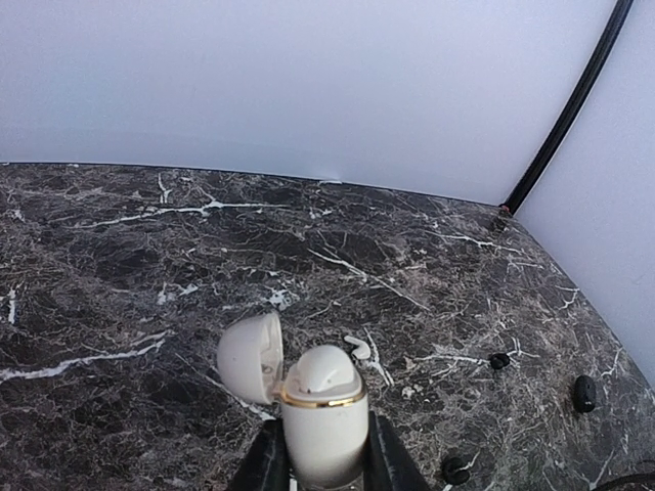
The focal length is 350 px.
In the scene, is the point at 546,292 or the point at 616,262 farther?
the point at 616,262

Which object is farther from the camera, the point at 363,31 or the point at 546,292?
the point at 546,292

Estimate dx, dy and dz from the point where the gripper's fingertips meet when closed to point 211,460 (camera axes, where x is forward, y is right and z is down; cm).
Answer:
(11.9, -7.9, 9.9)

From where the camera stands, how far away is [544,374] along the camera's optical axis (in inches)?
15.50

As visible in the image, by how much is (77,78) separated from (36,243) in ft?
0.761

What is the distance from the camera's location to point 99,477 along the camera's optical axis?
0.169 m

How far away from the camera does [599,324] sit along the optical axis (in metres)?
0.562

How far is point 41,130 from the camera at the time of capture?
1.222 feet

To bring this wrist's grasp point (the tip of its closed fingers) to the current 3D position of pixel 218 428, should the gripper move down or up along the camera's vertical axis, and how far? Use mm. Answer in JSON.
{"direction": "down", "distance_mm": 82}

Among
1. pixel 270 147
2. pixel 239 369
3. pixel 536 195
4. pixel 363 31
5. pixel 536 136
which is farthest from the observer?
pixel 536 195

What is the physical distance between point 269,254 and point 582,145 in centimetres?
83.1

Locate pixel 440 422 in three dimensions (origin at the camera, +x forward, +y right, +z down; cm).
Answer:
(29.6, 11.7, 17.0)

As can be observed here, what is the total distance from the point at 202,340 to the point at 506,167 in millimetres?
807

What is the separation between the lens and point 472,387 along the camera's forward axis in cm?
34.3

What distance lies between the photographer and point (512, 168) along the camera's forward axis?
797 millimetres

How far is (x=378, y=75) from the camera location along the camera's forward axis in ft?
1.686

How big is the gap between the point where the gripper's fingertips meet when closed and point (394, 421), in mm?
227

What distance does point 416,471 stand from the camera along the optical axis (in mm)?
65

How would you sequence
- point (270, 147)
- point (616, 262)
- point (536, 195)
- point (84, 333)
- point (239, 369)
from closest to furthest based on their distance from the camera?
point (239, 369) < point (84, 333) < point (270, 147) < point (616, 262) < point (536, 195)

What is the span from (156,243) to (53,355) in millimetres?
166

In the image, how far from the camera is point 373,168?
0.646 metres

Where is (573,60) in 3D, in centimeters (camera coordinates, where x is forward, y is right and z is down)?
(60.7, 61.2, -44.8)

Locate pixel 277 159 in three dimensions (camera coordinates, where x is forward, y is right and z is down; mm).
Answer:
(561, -68, -144)

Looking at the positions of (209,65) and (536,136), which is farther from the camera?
(536,136)

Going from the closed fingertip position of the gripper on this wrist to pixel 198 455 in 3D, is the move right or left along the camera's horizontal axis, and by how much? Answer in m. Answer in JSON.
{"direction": "left", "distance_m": 0.089}

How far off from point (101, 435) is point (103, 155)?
0.402 meters

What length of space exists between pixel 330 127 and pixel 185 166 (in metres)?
0.239
